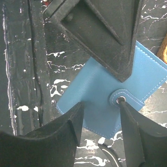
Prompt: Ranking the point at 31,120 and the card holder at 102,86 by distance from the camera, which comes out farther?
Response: point at 31,120

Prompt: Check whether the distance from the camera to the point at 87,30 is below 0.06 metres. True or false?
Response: false

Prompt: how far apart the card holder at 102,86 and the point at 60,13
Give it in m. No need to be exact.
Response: 0.08

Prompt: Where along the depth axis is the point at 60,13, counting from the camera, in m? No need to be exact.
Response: 0.09

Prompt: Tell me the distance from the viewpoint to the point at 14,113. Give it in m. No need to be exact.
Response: 0.39

